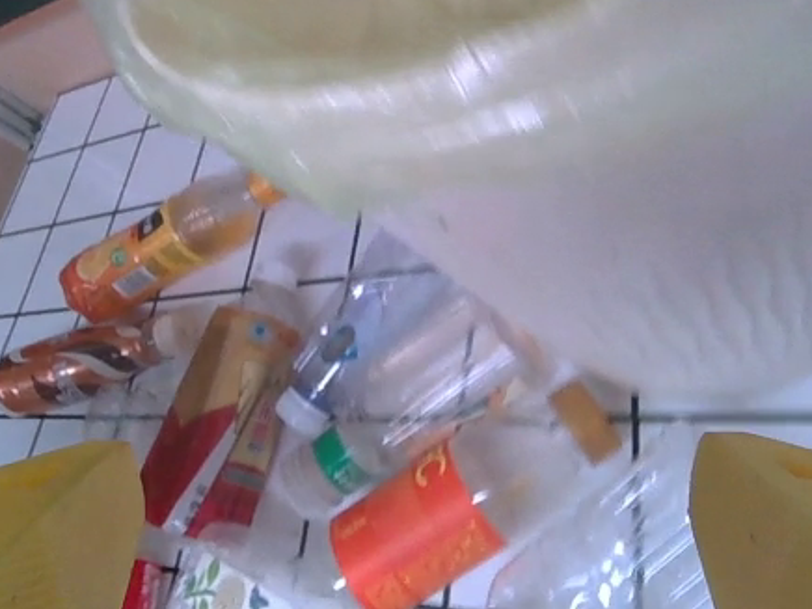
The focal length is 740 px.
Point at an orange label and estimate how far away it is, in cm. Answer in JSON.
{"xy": [418, 531], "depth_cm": 35.0}
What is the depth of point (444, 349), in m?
0.458
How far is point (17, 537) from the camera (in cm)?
6.6
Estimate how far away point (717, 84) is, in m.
0.142
